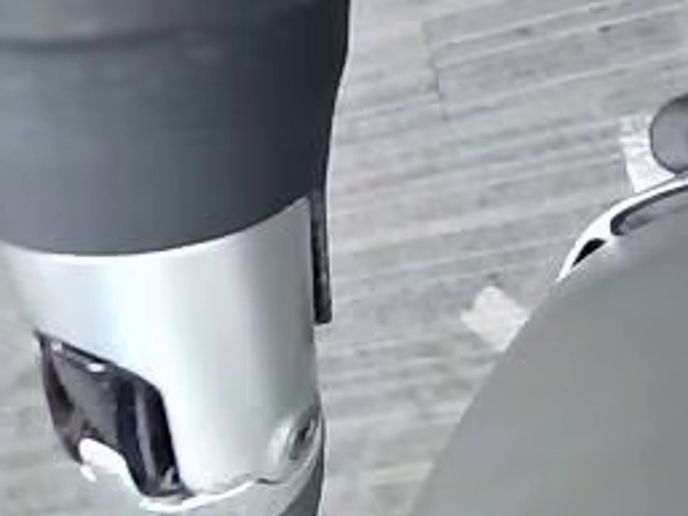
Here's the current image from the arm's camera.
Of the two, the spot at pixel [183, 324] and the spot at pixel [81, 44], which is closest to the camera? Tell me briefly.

Pretty sure it's the spot at pixel [81, 44].

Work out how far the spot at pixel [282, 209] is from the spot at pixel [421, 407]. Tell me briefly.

650mm

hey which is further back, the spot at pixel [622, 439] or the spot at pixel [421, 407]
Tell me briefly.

The spot at pixel [421, 407], by depth.

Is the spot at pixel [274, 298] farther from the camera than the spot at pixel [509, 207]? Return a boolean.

False

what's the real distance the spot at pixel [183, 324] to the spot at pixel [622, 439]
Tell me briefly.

41mm or so.

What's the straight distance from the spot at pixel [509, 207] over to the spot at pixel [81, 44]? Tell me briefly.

Close to 607mm.

